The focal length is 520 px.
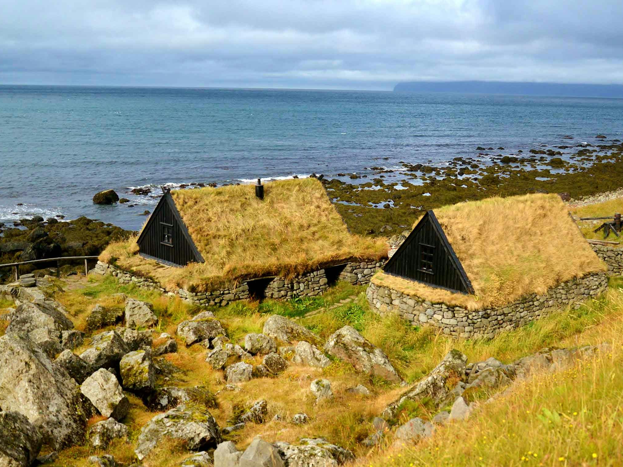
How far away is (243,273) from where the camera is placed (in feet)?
70.1

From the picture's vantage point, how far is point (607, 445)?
198 inches

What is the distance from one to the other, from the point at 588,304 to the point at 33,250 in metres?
31.7

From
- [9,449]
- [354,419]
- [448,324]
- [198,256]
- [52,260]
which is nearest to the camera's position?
[9,449]

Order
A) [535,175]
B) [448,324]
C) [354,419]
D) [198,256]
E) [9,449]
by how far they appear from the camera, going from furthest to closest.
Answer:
[535,175] > [198,256] > [448,324] > [354,419] > [9,449]

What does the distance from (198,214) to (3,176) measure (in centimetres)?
4956

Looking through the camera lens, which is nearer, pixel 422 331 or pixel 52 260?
pixel 422 331

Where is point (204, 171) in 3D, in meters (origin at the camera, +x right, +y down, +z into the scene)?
(-13.30, -7.71, 64.92)

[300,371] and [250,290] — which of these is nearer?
[300,371]

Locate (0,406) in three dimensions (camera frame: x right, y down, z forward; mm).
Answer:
(-6127, 3407, 10190)

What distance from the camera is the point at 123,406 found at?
1049cm

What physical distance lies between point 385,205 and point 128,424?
39231mm

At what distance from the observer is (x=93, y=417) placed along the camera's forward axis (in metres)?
10.2

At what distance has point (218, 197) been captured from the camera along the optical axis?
944 inches

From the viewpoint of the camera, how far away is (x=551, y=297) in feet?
64.8

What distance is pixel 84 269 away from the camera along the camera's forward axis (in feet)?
104

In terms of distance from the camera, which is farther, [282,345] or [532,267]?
[532,267]

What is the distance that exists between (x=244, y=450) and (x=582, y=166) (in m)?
70.5

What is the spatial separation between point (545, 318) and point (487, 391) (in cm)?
1073

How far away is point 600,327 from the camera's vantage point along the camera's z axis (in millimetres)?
12812

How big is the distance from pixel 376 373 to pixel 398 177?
164 feet

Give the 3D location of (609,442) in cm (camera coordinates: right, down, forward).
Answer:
(290, 204, 515)

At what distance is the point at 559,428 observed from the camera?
548 cm
